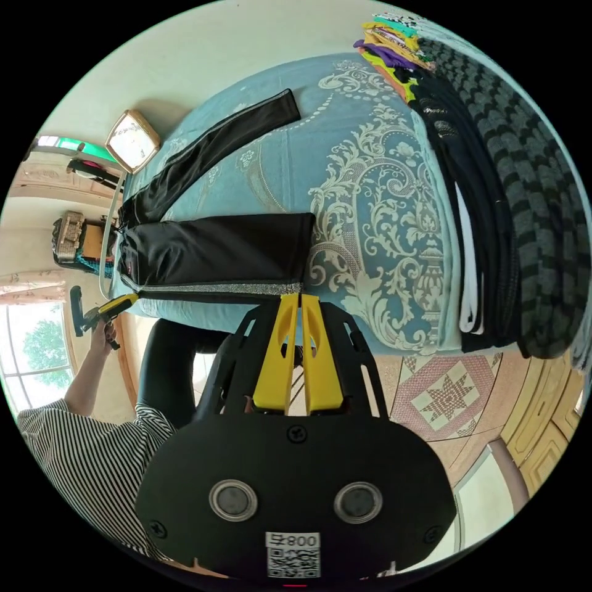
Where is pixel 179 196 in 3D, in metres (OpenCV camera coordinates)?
(-0.454, -0.402, 0.501)

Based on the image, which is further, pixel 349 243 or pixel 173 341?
pixel 173 341

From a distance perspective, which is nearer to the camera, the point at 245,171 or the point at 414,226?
the point at 414,226

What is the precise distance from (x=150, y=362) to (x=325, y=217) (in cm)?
70.5

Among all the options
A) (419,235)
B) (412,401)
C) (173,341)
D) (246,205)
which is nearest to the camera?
(419,235)

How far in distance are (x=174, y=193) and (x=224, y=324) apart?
56.9 cm

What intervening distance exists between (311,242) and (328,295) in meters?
0.11

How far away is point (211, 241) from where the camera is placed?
392 mm

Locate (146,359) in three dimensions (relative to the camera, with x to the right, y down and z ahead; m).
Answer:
(-0.547, 0.211, 0.464)

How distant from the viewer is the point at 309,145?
0.33 m

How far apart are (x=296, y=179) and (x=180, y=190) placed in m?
0.49

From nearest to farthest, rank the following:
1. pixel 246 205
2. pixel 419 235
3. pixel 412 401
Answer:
pixel 419 235
pixel 246 205
pixel 412 401

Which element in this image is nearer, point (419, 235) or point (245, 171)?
point (419, 235)

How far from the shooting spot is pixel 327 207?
319 mm

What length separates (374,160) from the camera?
0.28 m

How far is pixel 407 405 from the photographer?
2.786ft

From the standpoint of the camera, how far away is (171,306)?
483 millimetres

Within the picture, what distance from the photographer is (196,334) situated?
0.63 metres

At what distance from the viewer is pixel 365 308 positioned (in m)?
0.30

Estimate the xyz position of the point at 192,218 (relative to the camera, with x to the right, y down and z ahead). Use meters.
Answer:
(-0.340, -0.269, 0.468)

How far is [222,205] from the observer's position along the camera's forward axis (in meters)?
0.42

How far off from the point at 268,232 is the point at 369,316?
0.870 ft

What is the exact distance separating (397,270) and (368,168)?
0.741ft
